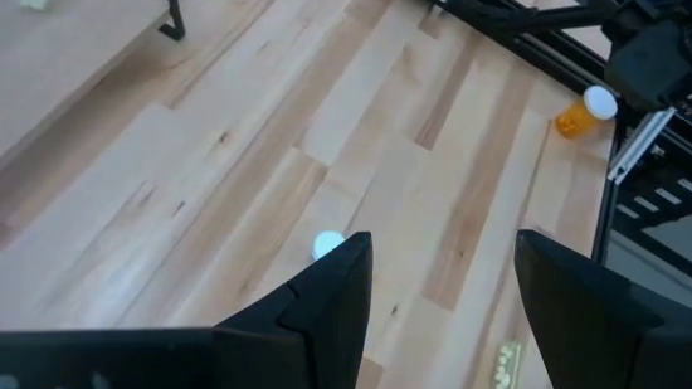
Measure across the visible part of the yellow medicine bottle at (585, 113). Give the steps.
Real size ≈ 3.8 cm
Opposite edges: (575, 102), (595, 124)
Size in pixels = √((595 − 575)² + (124 − 102)²) = 30 px
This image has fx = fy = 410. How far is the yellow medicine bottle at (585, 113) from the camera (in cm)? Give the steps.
Distance = focal length × real size / size in pixels = 410 × 3.8 / 30 = 51.9 cm
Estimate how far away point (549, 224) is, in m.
0.485
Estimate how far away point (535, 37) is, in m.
0.586
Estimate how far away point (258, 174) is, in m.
0.392
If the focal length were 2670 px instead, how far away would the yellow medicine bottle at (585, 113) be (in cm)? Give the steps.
Distance = focal length × real size / size in pixels = 2670 × 3.8 / 30 = 338.2 cm
